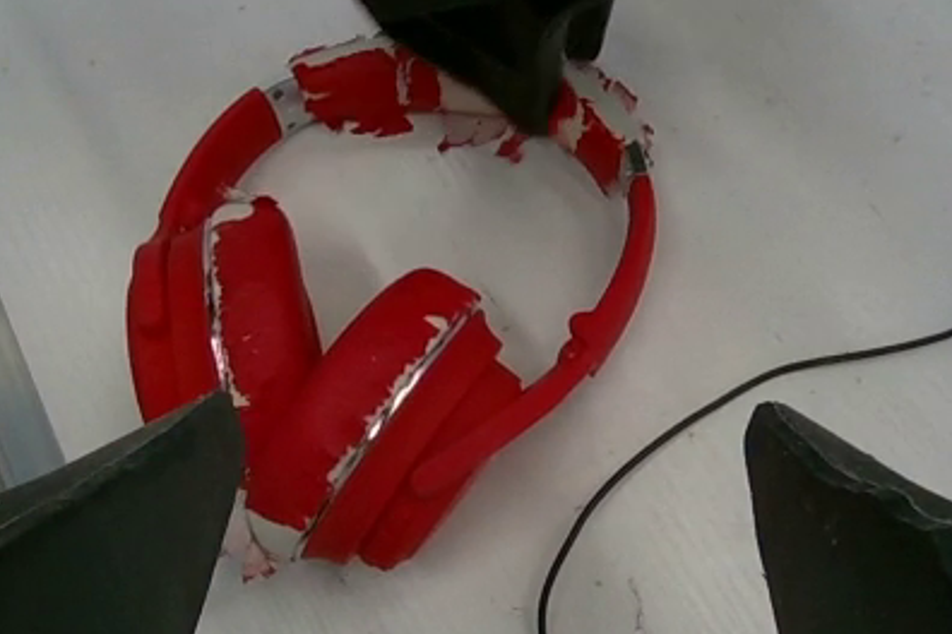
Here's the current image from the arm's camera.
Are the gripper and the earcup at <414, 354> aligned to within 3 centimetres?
Nope.

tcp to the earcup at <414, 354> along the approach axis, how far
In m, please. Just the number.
0.066

